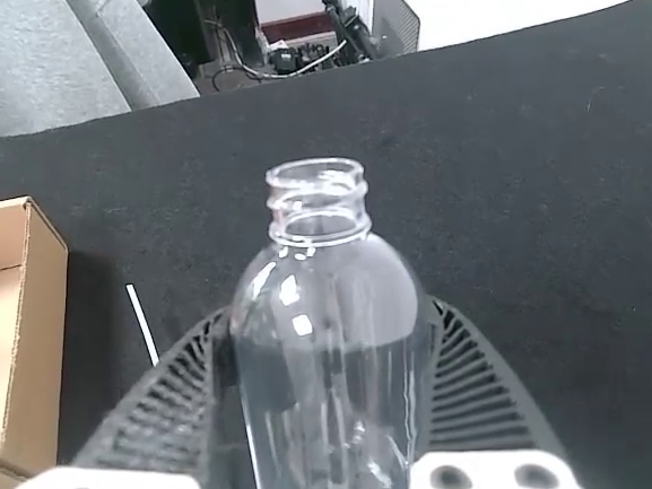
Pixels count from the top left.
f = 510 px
In terms of depth, which comes first from the camera: the uncapped bottle at x=320, y=299 or the spot at pixel x=88, y=168?

the uncapped bottle at x=320, y=299

I'm trying to tell which is farther from the camera, the spot at pixel x=350, y=332 or the spot at pixel x=564, y=408.

the spot at pixel x=564, y=408

Need to know the nearer one: the spot at pixel x=459, y=218 or the spot at pixel x=90, y=19.

the spot at pixel x=459, y=218

how far is the spot at pixel x=10, y=281 from the spot at pixel x=90, y=19 in real life

39 centimetres

Find the real distance, not the image one, between the spot at pixel x=101, y=229 and the uncapped bottle at x=320, y=299.

27 centimetres

What is the direct line distance between the spot at pixel x=88, y=168 and the spot at pixel x=459, y=218?

26 centimetres

